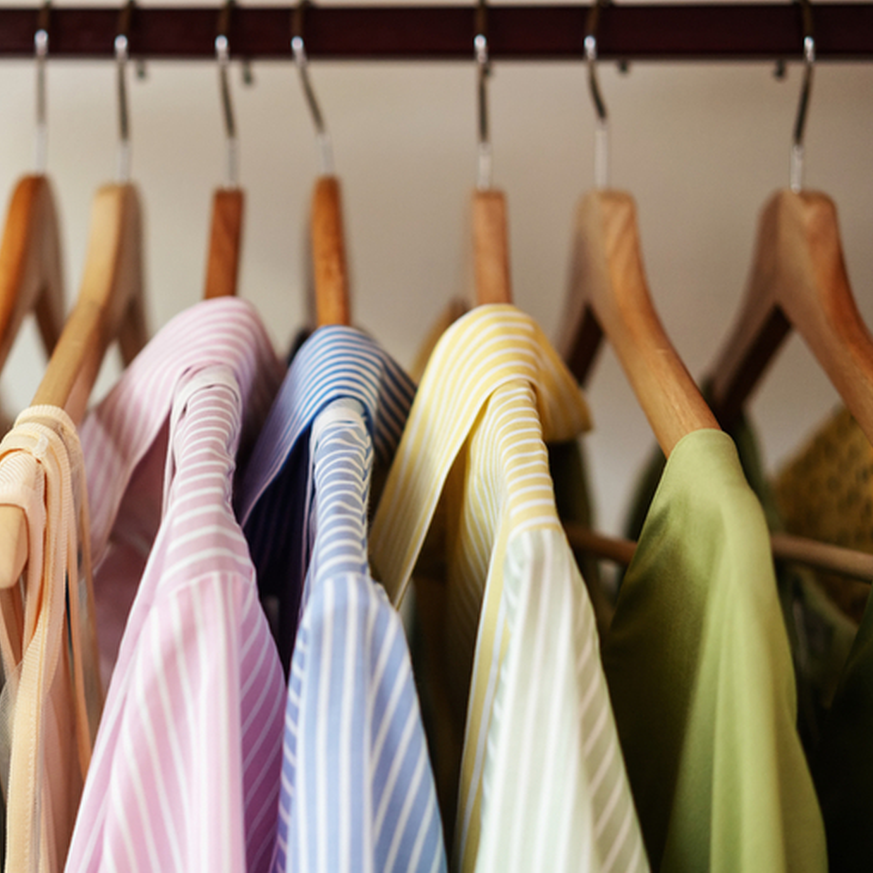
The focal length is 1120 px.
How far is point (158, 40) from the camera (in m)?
0.467
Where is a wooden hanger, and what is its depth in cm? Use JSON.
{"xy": [817, 313], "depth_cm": 42.9}
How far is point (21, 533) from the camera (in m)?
0.327
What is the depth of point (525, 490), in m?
0.326
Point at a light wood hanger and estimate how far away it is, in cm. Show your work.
Pixel: (83, 332)
Opposite edges: (0, 585), (129, 2)
Size in pixels = sqrt((129 - 0)^2 + (585 - 2)^2) = 597 px
Physical size: about 23.7 cm
Distance = focal length * physical size / size in pixels = 1120 * 23.7 / 597 = 44.5 cm
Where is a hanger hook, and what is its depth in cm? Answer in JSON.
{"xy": [803, 90], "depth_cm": 46.0}
